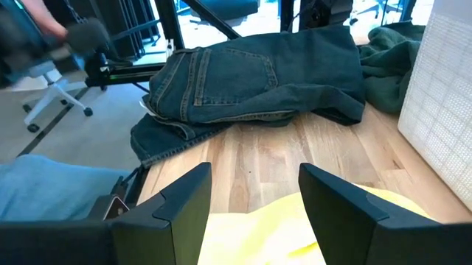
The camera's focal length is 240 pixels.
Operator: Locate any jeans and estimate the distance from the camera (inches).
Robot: x=251, y=81, 18.8 inches
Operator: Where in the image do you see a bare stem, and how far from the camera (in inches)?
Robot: not in view
